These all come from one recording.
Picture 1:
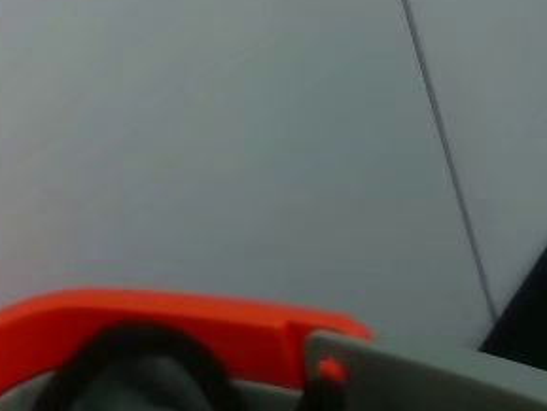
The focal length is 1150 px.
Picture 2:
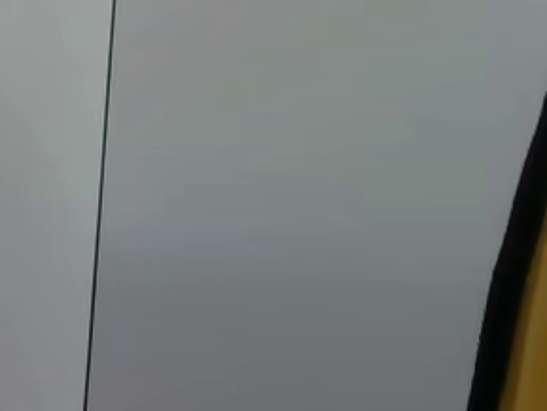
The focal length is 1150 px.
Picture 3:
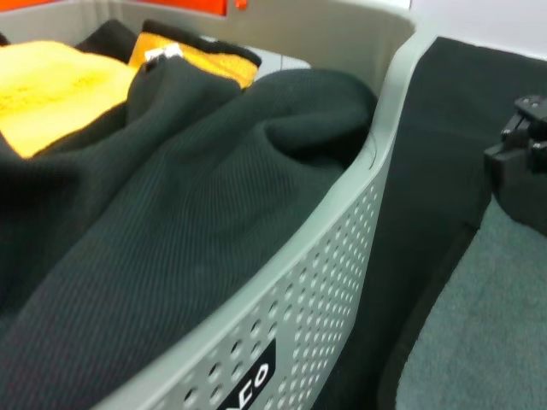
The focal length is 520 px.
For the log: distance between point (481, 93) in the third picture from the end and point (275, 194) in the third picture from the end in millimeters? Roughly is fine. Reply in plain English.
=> It comes to 161 millimeters.
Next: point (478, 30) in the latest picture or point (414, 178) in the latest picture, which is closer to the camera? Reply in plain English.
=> point (414, 178) in the latest picture
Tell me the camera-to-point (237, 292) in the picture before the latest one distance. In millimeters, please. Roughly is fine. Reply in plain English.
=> Around 937 millimeters.
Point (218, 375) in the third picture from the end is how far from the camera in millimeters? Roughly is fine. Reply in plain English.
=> Estimated at 337 millimeters.
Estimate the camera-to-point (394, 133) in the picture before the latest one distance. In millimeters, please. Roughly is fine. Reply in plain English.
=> It's 933 millimeters away.
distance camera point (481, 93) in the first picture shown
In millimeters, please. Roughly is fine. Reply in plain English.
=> It's about 581 millimeters away.
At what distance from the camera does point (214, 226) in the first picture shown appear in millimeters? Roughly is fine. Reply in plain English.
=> 445 millimeters from the camera.
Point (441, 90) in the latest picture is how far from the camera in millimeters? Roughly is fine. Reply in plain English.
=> The depth is 693 millimeters.
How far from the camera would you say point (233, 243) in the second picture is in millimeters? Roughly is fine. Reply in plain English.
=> Approximately 947 millimeters.
